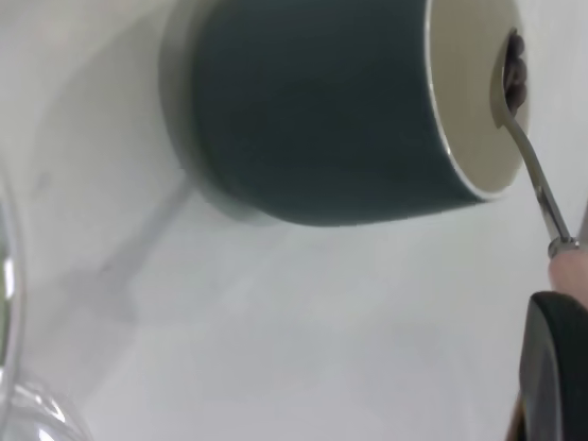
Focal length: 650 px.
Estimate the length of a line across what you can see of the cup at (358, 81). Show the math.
Actual size ≈ 9.7 cm
Opposite edges: (192, 102), (494, 64)
Size in the image = sqrt((494 - 192)^2 + (102 - 64)^2) = 304 px
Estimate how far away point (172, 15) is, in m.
0.215
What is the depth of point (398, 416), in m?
0.319
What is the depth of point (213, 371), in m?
0.222
